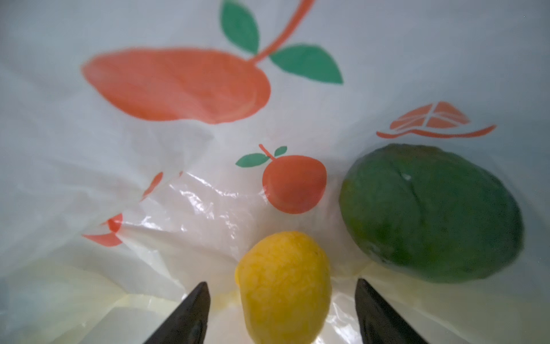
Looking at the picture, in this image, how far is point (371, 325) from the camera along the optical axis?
0.251 feet

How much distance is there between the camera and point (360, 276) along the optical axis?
0.125 m

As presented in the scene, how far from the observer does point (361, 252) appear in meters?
0.125

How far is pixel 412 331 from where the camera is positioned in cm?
6.3

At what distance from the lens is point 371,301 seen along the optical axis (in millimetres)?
77

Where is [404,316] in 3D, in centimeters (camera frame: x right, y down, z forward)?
(7.8, 8.0, 12.0)

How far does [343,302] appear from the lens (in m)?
0.125

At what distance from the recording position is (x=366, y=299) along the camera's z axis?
0.263ft

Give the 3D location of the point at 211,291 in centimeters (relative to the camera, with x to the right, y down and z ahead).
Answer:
(-4.7, 7.3, 13.3)

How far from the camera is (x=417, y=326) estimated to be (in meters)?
0.119

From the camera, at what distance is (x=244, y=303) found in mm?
92
